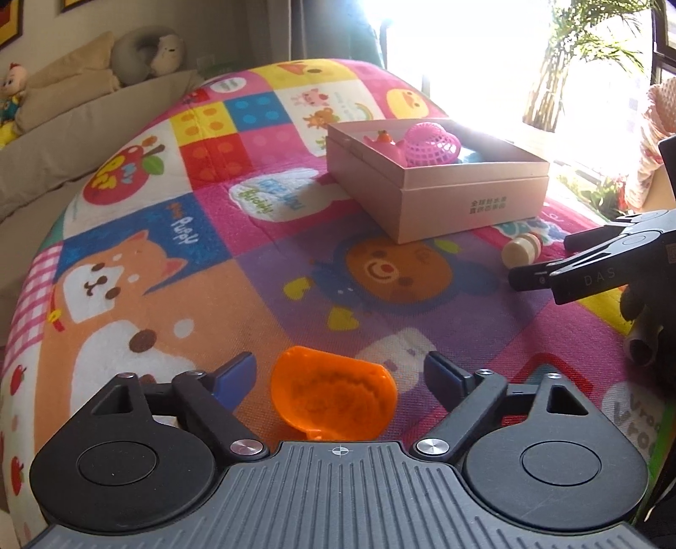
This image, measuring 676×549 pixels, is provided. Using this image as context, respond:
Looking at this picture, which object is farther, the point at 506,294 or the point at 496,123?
the point at 496,123

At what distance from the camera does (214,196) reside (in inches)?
14.63

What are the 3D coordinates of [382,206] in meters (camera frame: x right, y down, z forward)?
(0.039, -0.065, 0.277)

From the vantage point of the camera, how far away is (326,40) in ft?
3.209

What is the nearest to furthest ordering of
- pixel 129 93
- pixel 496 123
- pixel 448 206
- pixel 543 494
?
pixel 543 494, pixel 448 206, pixel 129 93, pixel 496 123

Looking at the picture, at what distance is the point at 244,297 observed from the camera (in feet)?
0.736

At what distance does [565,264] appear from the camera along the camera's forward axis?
0.165 meters

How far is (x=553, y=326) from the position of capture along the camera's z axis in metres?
0.189

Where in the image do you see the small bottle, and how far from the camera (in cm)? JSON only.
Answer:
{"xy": [521, 249], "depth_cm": 22.3}

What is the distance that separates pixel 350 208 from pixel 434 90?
2.890 metres

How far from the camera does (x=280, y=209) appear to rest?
0.332 metres

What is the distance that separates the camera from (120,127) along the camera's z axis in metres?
0.848

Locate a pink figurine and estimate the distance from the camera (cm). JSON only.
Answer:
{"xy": [382, 141], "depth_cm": 30.6}

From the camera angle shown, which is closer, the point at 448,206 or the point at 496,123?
the point at 448,206

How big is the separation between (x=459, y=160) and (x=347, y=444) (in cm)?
35.3

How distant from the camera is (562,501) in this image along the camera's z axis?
0.035 meters

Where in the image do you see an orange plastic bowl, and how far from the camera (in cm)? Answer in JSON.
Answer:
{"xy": [333, 395], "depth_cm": 12.2}

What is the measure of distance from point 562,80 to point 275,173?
1.859 m

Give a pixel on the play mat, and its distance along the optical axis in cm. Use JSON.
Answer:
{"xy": [262, 295], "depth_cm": 22.5}

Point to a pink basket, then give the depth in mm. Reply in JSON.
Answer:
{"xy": [430, 143], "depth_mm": 332}

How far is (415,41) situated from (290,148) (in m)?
2.856

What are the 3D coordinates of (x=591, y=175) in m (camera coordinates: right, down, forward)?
(1.543, -0.631, 1.385)
